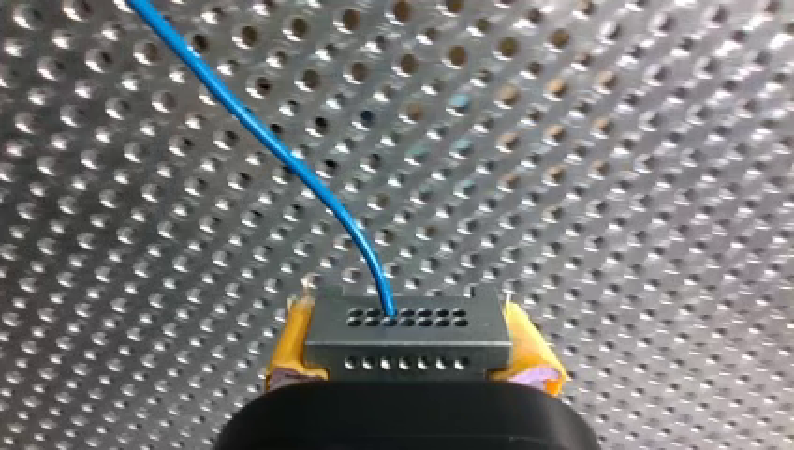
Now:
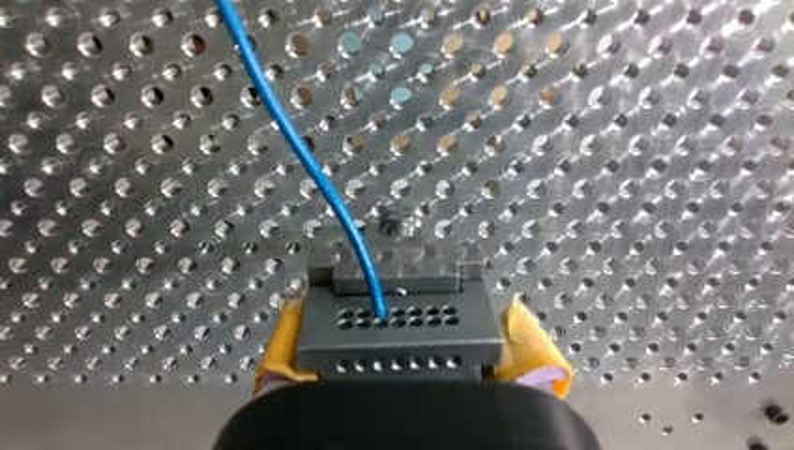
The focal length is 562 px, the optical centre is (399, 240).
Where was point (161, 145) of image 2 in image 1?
hidden
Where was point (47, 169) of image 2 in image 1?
hidden
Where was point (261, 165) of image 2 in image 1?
hidden
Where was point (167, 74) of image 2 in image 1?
hidden
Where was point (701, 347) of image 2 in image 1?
out of view
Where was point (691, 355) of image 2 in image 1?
out of view
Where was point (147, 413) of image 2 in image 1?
out of view
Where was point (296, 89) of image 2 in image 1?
hidden
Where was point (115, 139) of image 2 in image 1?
hidden
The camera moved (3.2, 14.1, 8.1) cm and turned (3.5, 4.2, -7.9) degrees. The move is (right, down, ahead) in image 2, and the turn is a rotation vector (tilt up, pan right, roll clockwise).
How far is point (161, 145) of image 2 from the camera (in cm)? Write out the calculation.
Same point in image 1: hidden, so can't triangulate
Depth by eye ~ 24.2 cm
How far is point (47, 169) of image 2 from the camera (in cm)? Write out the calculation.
Same point in image 1: hidden, so can't triangulate
Depth by eye ~ 24.4 cm
